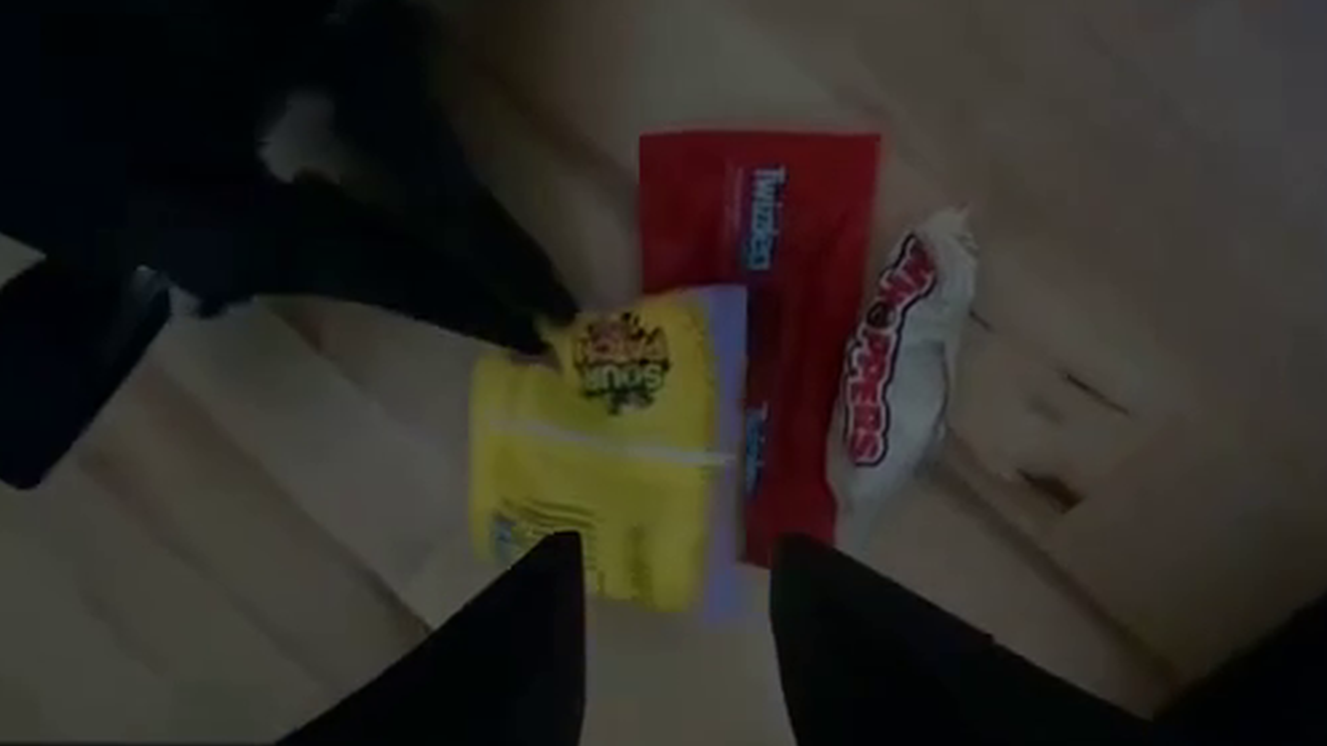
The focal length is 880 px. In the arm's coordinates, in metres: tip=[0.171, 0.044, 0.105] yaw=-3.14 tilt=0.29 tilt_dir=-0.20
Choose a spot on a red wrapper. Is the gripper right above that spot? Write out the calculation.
Red wrapper: at (753, 196)
Where the gripper would land: (776, 361)
Offset right in the image ~ -0.008 m
Offset up in the image ~ 0.039 m
Image right, in the arm's axes = (cos(yaw), sin(yaw)) = (cos(-3.14), sin(-3.14)) = (-1.000, -0.002)
Image up, in the arm's axes = (-sin(yaw), cos(yaw)) = (0.002, -1.000)
Move = offset right * image right + offset up * image up = -0.008 * (-1.000, -0.002) + 0.039 * (0.002, -1.000) = (0.008, -0.039) m
New position = tip + move = (0.171, 0.044) + (0.008, -0.039) = (0.179, 0.005) m
Distance to move = sqrt(0.008**2 + (-0.039)**2) = 0.040 m
Lined up (within 0.02 m)? 0.040 >= 0.02, so no
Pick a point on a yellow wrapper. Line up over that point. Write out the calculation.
Yellow wrapper: at (605, 431)
Where the gripper would land: (776, 361)
Offset right in the image ~ -0.041 m
Offset up in the image ~ -0.020 m
Image right, in the arm's axes = (cos(yaw), sin(yaw)) = (cos(-3.14), sin(-3.14)) = (-1.000, -0.002)
Image up, in the arm's axes = (-sin(yaw), cos(yaw)) = (0.002, -1.000)
Move = offset right * image right + offset up * image up = -0.041 * (-1.000, -0.002) + (-0.020) * (0.002, -1.000) = (0.041, 0.020) m
New position = tip + move = (0.171, 0.044) + (0.041, 0.020) = (0.212, 0.064) m
Distance to move = sqrt(0.041**2 + 0.020**2) = 0.046 m
Already lined up (within 0.02 m)? 0.046 >= 0.02, so no
